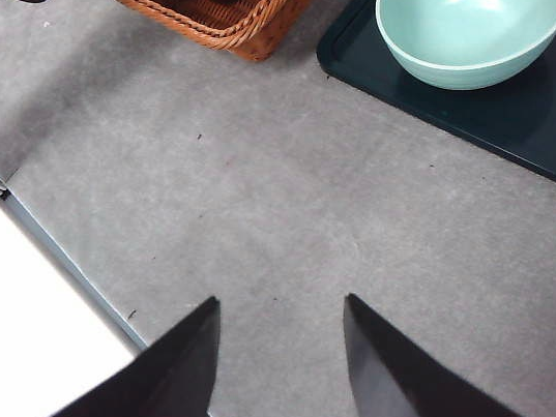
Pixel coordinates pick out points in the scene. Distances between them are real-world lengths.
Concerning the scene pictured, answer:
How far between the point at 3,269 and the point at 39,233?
44 millimetres

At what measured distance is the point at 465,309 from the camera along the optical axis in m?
0.284

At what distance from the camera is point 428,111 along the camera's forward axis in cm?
33.8

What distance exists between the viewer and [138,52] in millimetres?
480

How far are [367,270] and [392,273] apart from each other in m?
0.017

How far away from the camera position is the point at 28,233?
0.438 meters

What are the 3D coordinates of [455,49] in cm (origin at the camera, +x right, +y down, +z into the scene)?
(13.3, -12.0, 35.1)

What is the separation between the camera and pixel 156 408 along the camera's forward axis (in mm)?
78

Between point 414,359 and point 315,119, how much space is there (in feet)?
0.996

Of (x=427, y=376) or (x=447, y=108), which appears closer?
(x=427, y=376)

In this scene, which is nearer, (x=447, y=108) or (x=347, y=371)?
(x=347, y=371)

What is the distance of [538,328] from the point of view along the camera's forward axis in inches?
10.54

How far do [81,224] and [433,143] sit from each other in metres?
0.303

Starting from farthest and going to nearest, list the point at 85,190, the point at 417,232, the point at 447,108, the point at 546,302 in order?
the point at 85,190
the point at 447,108
the point at 417,232
the point at 546,302

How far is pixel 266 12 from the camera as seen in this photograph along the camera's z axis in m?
0.351

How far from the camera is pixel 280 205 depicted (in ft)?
1.159

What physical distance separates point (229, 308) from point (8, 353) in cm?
20.0

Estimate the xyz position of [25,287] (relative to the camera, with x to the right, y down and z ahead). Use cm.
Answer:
(-22.0, 6.9, 41.1)

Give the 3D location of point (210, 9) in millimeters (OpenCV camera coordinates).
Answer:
(-65, -194, 452)

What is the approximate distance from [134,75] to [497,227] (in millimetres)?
363

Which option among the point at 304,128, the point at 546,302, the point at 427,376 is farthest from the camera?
the point at 304,128

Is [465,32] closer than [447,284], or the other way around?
[447,284]

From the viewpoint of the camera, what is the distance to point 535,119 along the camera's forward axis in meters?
0.311
